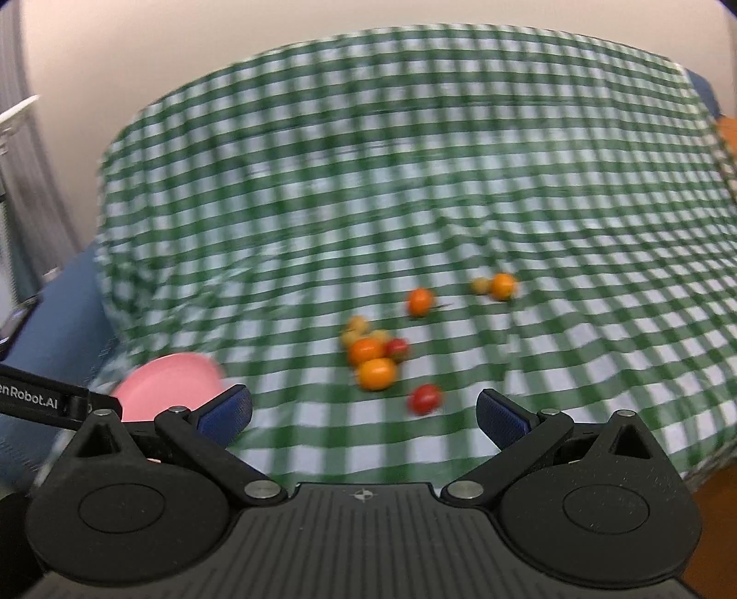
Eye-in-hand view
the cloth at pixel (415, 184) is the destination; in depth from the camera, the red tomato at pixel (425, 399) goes farther
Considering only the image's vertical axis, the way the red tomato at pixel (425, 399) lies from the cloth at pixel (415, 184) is down.
